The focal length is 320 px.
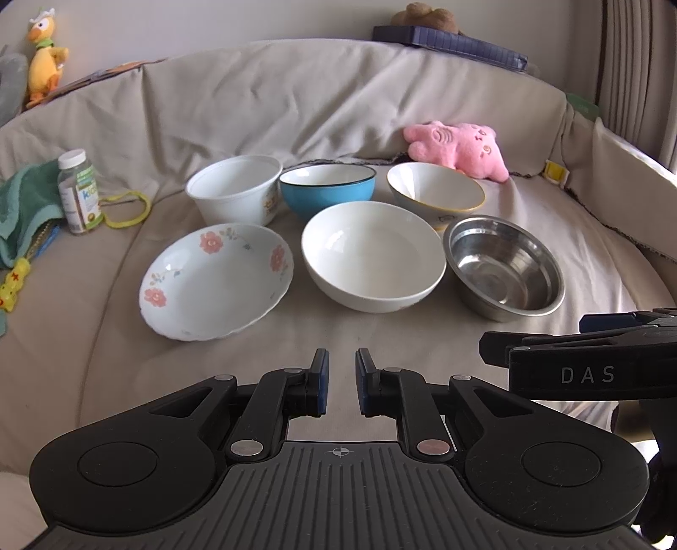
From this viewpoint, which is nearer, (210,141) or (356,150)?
(210,141)

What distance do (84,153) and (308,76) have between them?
470 mm

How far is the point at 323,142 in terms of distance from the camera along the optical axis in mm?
635

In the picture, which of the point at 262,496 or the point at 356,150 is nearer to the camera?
the point at 262,496

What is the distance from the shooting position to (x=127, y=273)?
411 mm

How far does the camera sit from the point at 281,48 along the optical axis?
0.51 m

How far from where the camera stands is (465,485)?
0.05 metres

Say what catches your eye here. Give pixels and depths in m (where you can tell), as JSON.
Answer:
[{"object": "flowered plate", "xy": [218, 281], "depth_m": 0.378}, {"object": "deep white bowl", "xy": [235, 188]}, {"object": "small bottle", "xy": [79, 192], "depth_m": 0.421}, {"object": "blue bowl", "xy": [328, 190], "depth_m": 0.385}, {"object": "wide white bowl", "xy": [374, 254], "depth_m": 0.385}]

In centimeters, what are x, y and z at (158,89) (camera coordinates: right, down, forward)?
(-37.6, -39.3, 49.2)

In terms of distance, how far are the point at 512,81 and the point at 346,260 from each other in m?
0.71

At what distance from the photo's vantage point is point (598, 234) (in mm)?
519

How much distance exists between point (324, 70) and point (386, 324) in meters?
0.53

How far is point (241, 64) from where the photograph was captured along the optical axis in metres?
0.51

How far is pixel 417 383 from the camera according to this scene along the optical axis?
0.305 ft

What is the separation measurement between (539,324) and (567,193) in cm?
56.2

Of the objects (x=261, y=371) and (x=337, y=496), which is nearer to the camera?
(x=337, y=496)

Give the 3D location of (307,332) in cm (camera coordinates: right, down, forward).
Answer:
(-3.4, 5.7, 33.3)

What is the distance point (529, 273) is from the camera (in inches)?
15.03
